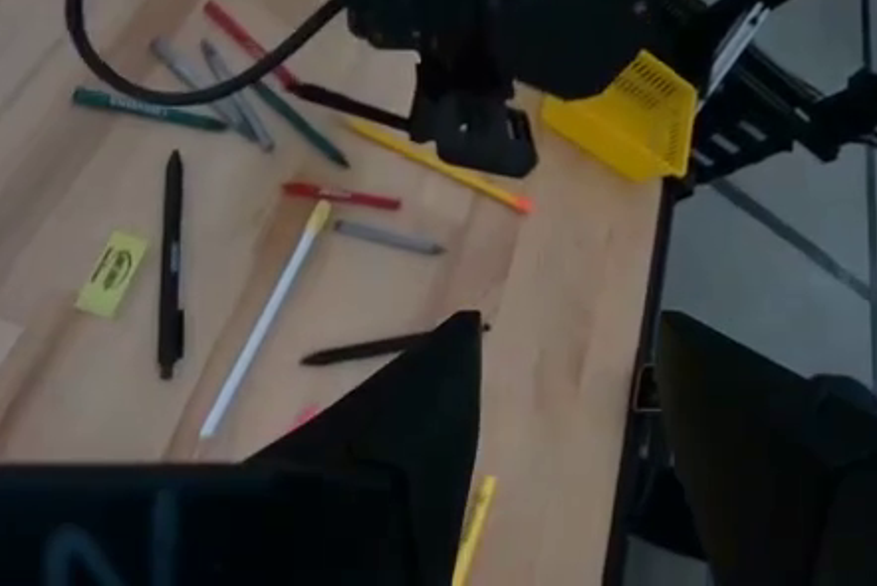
Question: Pushing the yellow eraser at (104, 291) in a straight line until it touches the yellow-orange pencil at (389, 142): which way does the yellow eraser at (104, 291) travel in the camera's view, right or left?
[A] left
[B] right
Answer: B

Question: Which side edge, right or left, could the yellow eraser at (104, 291) reach with the shorter sideways trip?
[A] left
[B] right
Answer: A

Question: Would cropping away the left half of this picture keep the slender black pen at (169, 265) in view?
[A] yes
[B] no
Answer: B

Question: Rejecting the object shown higher in the frame, which of the yellow-orange pencil at (389, 142) or the slender black pen at (169, 265) would be chosen?
[A] the yellow-orange pencil
[B] the slender black pen
Answer: B

Question: If you spun the picture half a turn, which of the yellow-orange pencil at (389, 142) or the yellow eraser at (104, 291) would sit lower in the frame?
[A] the yellow-orange pencil
[B] the yellow eraser
Answer: A

Question: Mirror this picture across its vertical midline: is the slender black pen at (169, 265) now left or right of centre?
[A] left
[B] right
Answer: B

